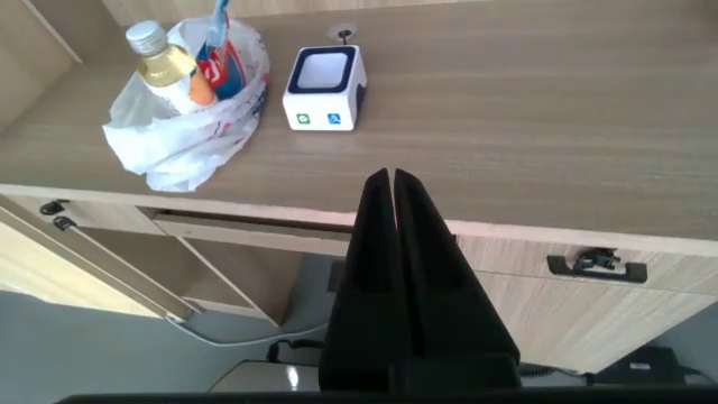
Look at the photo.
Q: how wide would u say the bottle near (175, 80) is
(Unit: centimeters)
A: Somewhere near 6.2 centimeters.
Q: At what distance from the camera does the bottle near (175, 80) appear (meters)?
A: Looks like 0.443 meters.
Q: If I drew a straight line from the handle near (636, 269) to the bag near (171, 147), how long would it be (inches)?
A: Roughly 23.2 inches in a straight line.
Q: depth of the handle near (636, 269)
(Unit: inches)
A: Approximately 17.0 inches.
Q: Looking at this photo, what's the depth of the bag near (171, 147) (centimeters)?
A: The camera is 46.5 centimeters from the bag near (171, 147).
